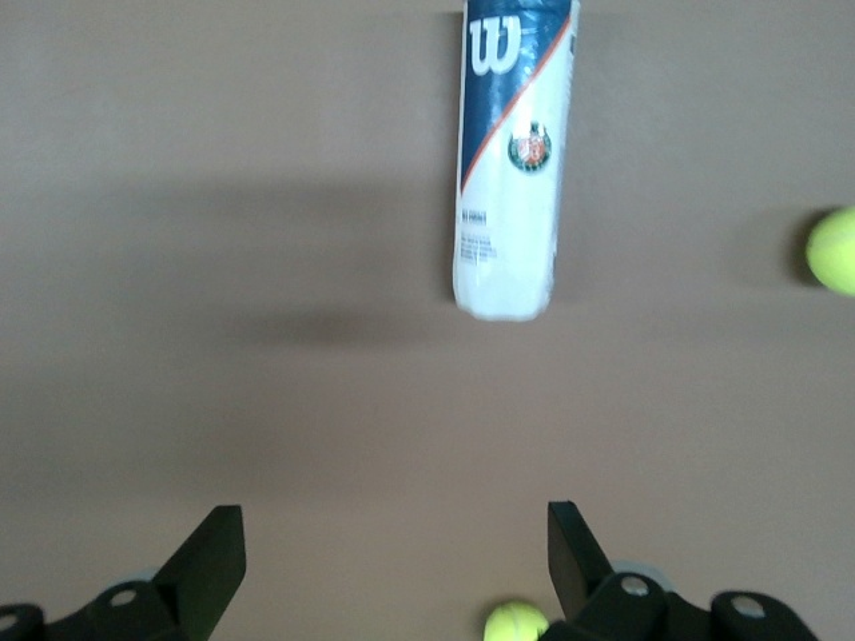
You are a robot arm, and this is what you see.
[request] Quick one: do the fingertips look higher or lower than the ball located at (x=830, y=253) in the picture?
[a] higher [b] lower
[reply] [b]
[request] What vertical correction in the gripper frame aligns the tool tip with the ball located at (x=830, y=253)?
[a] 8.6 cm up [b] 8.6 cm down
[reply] [a]
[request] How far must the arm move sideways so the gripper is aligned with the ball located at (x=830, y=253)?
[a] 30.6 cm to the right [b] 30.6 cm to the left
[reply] [a]
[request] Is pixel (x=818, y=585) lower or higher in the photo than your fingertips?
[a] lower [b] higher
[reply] [a]
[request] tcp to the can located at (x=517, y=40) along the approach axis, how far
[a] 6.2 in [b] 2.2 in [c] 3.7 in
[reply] [a]
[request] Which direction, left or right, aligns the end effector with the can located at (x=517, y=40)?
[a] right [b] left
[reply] [a]
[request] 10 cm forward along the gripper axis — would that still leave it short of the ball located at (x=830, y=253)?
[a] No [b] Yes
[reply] [b]
